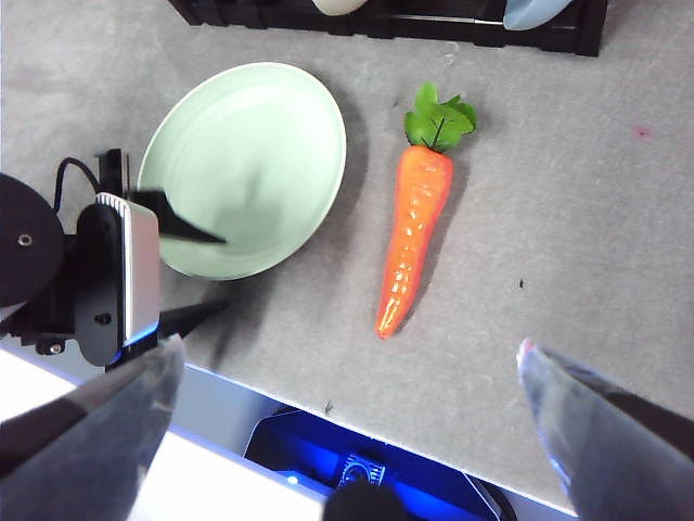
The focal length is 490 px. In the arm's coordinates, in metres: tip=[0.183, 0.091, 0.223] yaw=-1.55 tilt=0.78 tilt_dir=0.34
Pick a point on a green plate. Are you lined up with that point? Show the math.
Green plate: pixel (244, 157)
Where the gripper would land if lowered straight down: (448, 408)
Error right in the picture ≈ -0.172 m
Error up in the picture ≈ 0.222 m
Picture right, in the arm's axes = (cos(yaw), sin(yaw)) = (cos(-1.55), sin(-1.55)) = (0.021, -1.000)
Picture up, in the arm's axes = (-sin(yaw), cos(yaw)) = (1.000, 0.021)
Move = error right × picture right + error up × picture up = -0.172 × (0.021, -1.000) + 0.222 × (1.000, 0.021) = (0.218, 0.177) m
Goal = tip + move = (0.183, 0.091) + (0.218, 0.177) = (0.401, 0.268) m
Length of the move = √(0.218² + 0.177²) = 0.281 m
Lined up (within 0.02 m)? 0.281 ≥ 0.02, so no
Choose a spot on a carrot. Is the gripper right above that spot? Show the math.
Carrot: pixel (437, 125)
Where the gripper would land if lowered straight down: (448, 408)
Error right in the picture ≈ 0.009 m (as if seen from straight overhead; perspective puts the point's pixel left of the landing spot)
Error up in the picture ≈ 0.187 m
Picture right, in the arm's axes = (cos(yaw), sin(yaw)) = (cos(-1.55), sin(-1.55)) = (0.021, -1.000)
Picture up, in the arm's axes = (-sin(yaw), cos(yaw)) = (1.000, 0.021)
Move = error right × picture right + error up × picture up = 0.009 × (0.021, -1.000) + 0.187 × (1.000, 0.021) = (0.187, -0.005) m
Goal = tip + move = (0.183, 0.091) + (0.187, -0.005) = (0.370, 0.086) m
Length of the move = √(0.187² + (-0.005)²) = 0.187 m
Lined up (within 0.02 m)? 0.187 ≥ 0.02, so no
